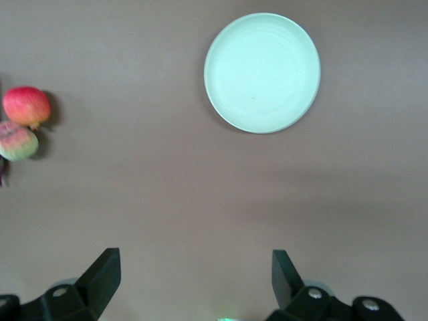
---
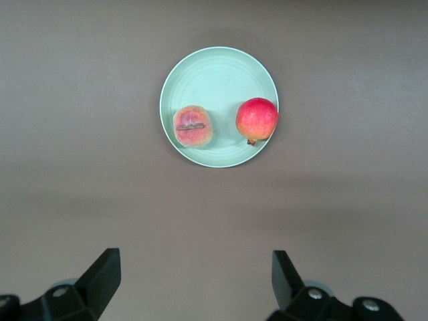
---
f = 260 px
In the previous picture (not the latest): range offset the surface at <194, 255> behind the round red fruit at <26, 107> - 129 millimetres.
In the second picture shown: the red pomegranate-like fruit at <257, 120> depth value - 450 millimetres.
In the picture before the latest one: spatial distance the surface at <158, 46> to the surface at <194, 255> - 472 millimetres.
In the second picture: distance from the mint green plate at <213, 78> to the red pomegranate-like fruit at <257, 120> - 128 millimetres.
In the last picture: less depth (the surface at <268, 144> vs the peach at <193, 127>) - The peach at <193, 127>.
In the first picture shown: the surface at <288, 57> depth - 515 millimetres.
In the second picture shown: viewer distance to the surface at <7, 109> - 518 millimetres.
